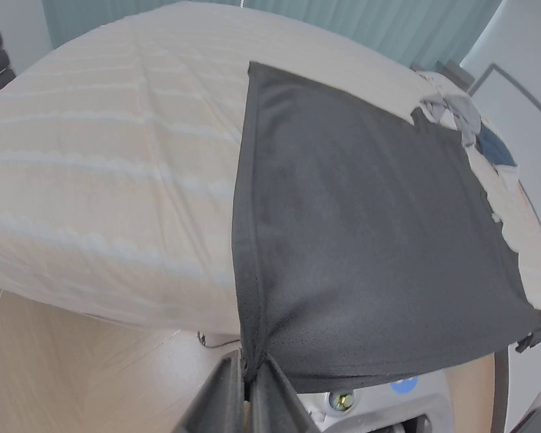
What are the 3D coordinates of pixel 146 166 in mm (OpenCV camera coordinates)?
(-111, -48, 173)

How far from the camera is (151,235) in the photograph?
0.476 feet

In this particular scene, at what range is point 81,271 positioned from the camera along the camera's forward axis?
0.14 metres

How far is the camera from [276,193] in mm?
187

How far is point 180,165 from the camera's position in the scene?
183 millimetres

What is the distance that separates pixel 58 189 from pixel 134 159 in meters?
0.08

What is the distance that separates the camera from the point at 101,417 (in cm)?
27.3

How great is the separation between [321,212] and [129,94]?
0.28 metres

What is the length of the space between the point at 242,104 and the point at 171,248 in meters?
0.22

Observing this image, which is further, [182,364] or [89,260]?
[182,364]

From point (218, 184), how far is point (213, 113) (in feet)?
0.37

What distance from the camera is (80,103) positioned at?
20.1 centimetres

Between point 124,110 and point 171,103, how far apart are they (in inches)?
2.30

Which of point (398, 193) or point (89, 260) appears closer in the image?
point (89, 260)

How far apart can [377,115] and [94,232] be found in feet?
1.51

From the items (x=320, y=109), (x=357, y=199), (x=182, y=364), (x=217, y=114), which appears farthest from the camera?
(x=182, y=364)

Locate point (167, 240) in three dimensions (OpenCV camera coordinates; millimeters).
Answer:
(-78, 16, 148)

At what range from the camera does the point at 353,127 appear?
0.31 meters

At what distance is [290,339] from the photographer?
0.425 ft

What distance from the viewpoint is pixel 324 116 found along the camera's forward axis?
11.74 inches

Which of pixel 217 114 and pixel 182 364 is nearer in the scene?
pixel 217 114

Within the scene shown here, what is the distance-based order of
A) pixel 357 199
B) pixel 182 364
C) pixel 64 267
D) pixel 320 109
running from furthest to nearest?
pixel 182 364 > pixel 320 109 > pixel 357 199 > pixel 64 267

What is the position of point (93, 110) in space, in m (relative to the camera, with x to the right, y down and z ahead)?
(-0.212, -0.142, 0.198)
